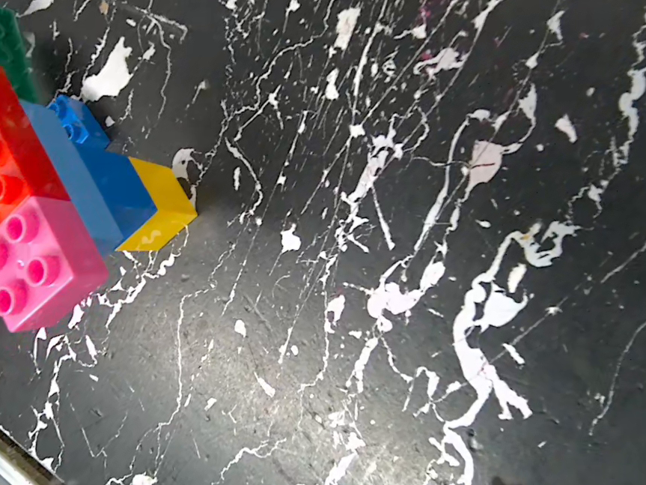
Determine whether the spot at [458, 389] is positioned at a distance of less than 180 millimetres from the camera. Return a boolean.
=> false
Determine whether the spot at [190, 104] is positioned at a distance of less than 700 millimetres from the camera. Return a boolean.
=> true
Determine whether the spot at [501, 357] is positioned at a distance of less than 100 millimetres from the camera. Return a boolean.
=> false
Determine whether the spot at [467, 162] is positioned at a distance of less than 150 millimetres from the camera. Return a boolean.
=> false
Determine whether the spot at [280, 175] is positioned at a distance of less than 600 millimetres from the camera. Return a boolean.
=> true
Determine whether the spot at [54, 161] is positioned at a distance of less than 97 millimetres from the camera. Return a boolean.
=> false
